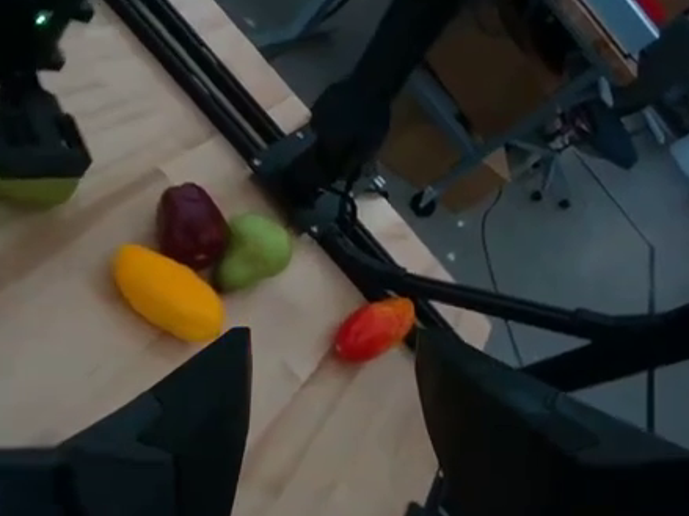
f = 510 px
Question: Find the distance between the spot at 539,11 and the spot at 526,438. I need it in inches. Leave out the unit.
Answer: 97.7

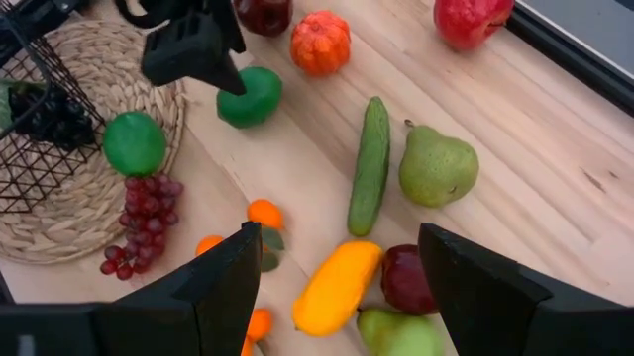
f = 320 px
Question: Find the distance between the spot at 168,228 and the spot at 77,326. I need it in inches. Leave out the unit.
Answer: 16.5

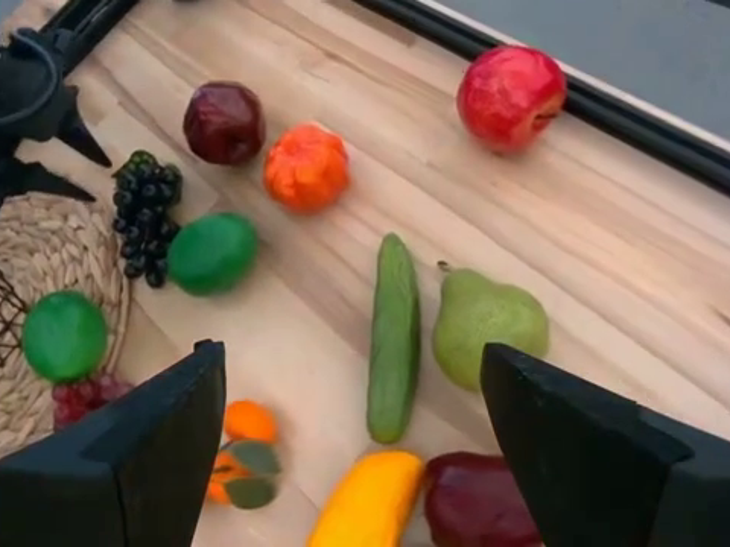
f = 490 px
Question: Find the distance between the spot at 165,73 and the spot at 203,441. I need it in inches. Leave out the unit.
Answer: 22.9

